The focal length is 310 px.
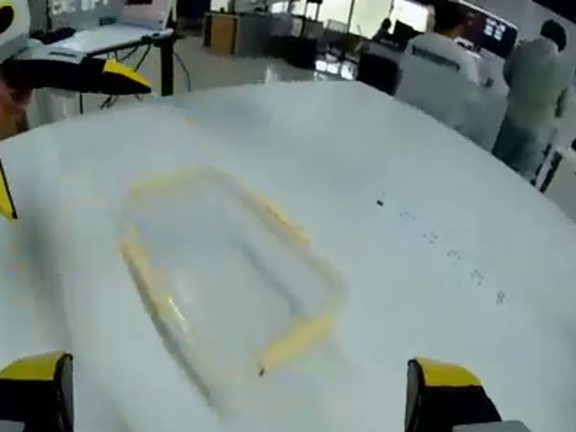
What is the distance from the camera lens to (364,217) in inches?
15.15

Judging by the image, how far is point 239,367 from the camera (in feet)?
0.69

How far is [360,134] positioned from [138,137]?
1.378 feet

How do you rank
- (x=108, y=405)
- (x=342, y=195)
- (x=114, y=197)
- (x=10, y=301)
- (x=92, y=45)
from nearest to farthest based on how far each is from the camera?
1. (x=108, y=405)
2. (x=10, y=301)
3. (x=114, y=197)
4. (x=342, y=195)
5. (x=92, y=45)

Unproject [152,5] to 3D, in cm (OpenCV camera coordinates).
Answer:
(-28.4, -49.2, 53.5)

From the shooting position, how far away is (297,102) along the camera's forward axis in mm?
700

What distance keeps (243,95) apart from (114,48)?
1.039 ft

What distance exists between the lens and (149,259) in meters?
0.27

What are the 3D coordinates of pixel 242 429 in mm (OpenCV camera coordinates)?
(-25, 146, 172)

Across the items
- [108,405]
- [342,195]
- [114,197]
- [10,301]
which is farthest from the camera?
[342,195]

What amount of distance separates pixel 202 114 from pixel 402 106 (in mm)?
645

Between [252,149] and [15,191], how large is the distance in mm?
365

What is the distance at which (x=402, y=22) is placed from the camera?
4246 mm

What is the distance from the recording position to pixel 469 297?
0.31 metres

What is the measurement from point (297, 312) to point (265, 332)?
35 mm

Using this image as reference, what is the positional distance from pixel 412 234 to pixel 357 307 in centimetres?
15.3

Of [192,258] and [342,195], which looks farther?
[342,195]

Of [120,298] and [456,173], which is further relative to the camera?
[456,173]

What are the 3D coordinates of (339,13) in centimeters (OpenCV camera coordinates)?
(111.9, -370.7, 478.6)

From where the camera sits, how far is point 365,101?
83.6 centimetres

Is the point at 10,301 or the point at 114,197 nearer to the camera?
the point at 10,301

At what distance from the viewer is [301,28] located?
4.87 metres

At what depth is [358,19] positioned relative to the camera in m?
4.76
